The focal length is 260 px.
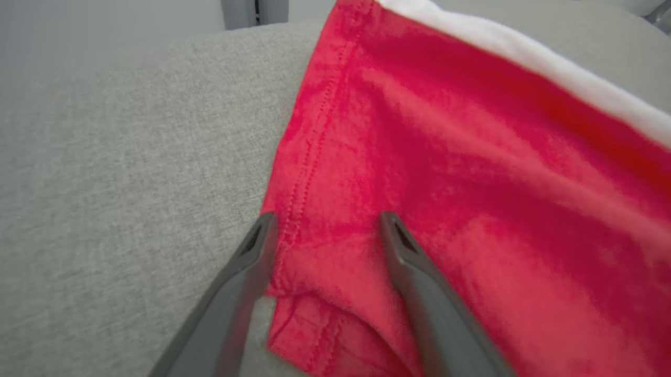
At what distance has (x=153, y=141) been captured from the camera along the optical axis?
10.4 cm

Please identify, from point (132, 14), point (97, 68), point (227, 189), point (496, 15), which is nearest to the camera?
point (227, 189)

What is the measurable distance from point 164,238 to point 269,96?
7.9 cm

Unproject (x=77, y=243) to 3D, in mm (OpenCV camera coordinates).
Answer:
(-86, 14, 83)

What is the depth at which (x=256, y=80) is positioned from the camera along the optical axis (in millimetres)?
128

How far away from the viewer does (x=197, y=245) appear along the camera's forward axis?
0.088 meters

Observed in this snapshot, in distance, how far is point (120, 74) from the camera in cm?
12.1

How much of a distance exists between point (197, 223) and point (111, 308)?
0.035 m

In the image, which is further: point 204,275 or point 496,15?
point 496,15

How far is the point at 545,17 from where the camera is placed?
9.44 inches

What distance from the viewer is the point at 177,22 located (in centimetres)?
39.4

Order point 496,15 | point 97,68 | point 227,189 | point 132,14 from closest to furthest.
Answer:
point 227,189 < point 97,68 < point 496,15 < point 132,14

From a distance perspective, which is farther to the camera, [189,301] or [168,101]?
[168,101]

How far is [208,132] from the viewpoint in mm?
110

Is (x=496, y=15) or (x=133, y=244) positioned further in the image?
(x=496, y=15)

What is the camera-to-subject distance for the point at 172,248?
86 millimetres

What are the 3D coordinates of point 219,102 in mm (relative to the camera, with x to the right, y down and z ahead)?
(-54, -46, 119)

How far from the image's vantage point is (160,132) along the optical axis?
0.351 feet

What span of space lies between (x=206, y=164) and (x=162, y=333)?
0.200 ft

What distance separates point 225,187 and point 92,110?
2.93 inches

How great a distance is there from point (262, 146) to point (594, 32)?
13.86 inches

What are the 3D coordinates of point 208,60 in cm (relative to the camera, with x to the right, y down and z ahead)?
(-6.6, -7.4, 13.2)

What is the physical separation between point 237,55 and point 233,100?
0.036 m
